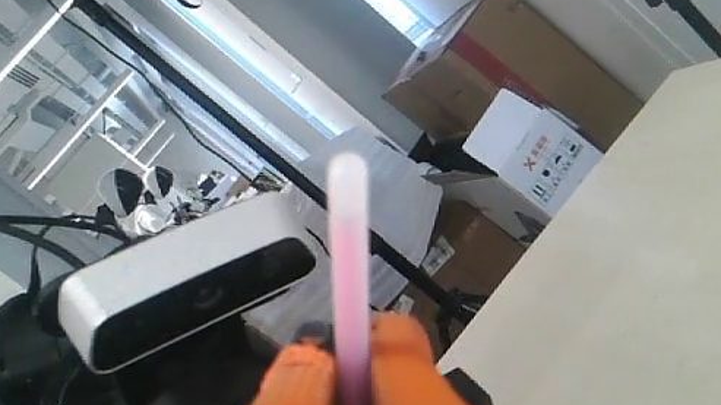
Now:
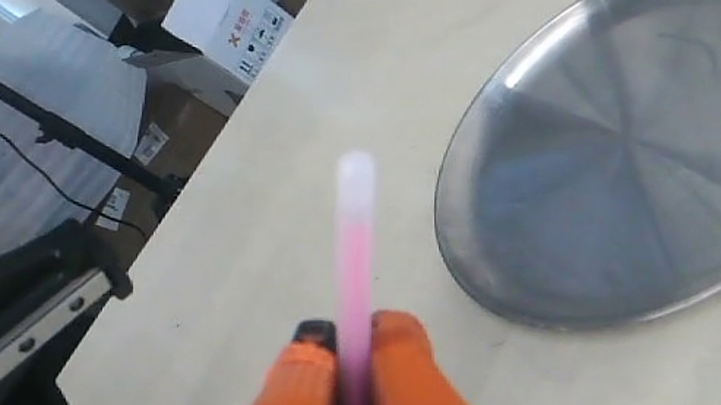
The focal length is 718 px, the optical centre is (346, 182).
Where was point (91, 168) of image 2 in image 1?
[383, 273]
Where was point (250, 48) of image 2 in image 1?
[545, 173]
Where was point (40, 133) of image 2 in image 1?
hidden
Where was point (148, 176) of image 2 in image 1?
[433, 286]
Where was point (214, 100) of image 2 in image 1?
[502, 219]
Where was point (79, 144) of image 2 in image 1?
[378, 251]
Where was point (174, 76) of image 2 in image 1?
[466, 194]
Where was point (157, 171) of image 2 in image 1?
[441, 283]
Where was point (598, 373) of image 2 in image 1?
out of view
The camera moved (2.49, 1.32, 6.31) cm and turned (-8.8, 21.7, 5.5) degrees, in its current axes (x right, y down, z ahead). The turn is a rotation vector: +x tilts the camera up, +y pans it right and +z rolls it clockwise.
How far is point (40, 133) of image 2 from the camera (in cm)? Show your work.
Match in image 1: hidden, so can't triangulate
Depth: about 226.4 cm
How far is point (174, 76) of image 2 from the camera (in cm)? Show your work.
Match in image 1: (466, 194)
Lens distortion: small
Corrected for the turn = (466, 194) rotated by (8.8, -21.7, -5.5) degrees = (185, 83)
Shift in x = 185 - 174 = 11 px
Pixels from centre = 185 - 346 = -161 px
Depth = (focal length * move right - pixels from centre * move ahead) / shift = (718 * 2.49 - (-161) * 6.31) / 11 = (1787.82 - (-1015.91)) / 11 = 2803.73 / 11 = 254.9 cm
